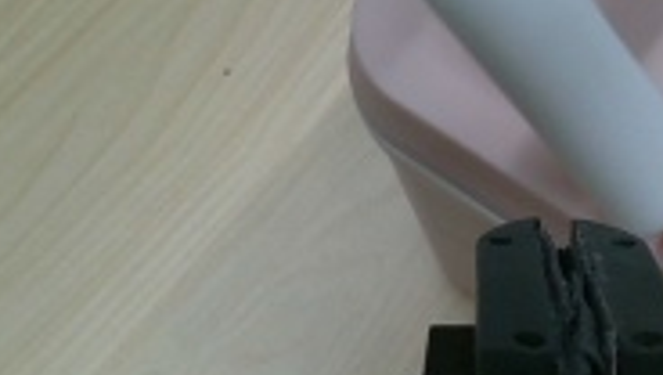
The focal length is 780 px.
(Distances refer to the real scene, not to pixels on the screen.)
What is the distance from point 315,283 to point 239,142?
0.225ft

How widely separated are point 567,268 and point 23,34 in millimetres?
320

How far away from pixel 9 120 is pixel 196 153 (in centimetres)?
8.3

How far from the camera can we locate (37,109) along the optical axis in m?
0.36

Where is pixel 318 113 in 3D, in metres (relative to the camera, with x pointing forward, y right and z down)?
(0.326, -0.003, -0.029)

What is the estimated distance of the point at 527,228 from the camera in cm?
11.2

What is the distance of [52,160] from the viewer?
1.137 ft

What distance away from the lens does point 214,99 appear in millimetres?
340

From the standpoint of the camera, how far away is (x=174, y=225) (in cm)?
32.2

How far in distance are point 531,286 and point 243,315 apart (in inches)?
8.71

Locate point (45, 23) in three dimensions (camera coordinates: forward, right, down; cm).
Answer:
(37.5, -12.0, -6.9)

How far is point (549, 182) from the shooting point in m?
0.15

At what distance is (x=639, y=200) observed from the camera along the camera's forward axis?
0.431ft

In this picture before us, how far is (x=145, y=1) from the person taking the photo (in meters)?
0.37

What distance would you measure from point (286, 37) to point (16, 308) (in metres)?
0.15

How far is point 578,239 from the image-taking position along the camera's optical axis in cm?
10.8

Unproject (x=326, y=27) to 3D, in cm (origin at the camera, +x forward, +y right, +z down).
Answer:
(34.2, 0.0, -6.7)

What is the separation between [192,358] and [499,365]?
0.24 m
